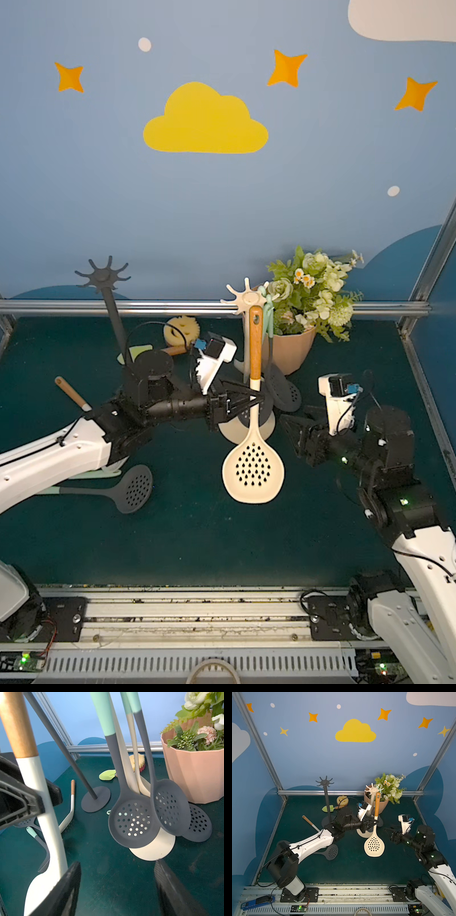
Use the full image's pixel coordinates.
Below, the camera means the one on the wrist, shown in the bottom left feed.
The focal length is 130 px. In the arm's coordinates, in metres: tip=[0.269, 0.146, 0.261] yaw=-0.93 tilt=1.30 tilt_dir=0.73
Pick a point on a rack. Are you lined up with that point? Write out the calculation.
Rack: pixel (157, 848)
Going straight down, the gripper lands at: (155, 915)
Error right in the image ~ 0.035 m
Error up in the image ~ 0.124 m
Image right, in the arm's axes = (cos(yaw), sin(yaw)) = (cos(-0.93), sin(-0.93)) = (0.598, -0.802)
Image up, in the arm's axes = (-sin(yaw), cos(yaw)) = (0.802, 0.598)
Move = error right * image right + error up * image up = 0.035 * (0.598, -0.802) + 0.124 * (0.802, 0.598) = (0.120, 0.046) m
Target = tip + move = (0.269, 0.146) + (0.120, 0.046) = (0.389, 0.192) m
Length of the move = sqrt(0.120**2 + 0.046**2) = 0.129 m
Lined up (within 0.02 m)? 0.129 >= 0.02, so no
